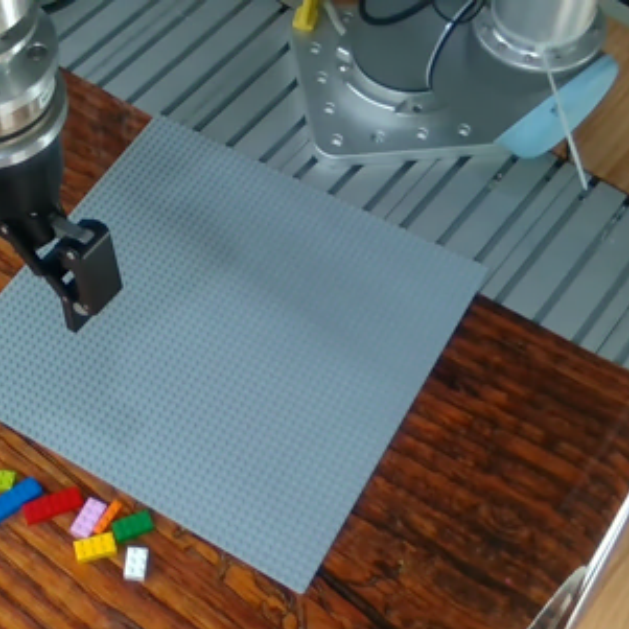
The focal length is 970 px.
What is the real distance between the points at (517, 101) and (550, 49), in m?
0.059
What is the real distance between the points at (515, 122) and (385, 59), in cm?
16.2
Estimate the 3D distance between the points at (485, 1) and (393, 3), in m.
0.093
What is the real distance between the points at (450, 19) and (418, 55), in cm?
4.4
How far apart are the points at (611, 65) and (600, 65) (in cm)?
1.5
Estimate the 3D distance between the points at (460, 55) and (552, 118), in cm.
10.6
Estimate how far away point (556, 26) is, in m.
0.793
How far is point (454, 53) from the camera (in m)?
0.896
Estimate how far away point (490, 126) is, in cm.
90.5
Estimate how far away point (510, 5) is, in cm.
80.0
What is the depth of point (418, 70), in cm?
93.8
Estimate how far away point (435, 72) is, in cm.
92.0
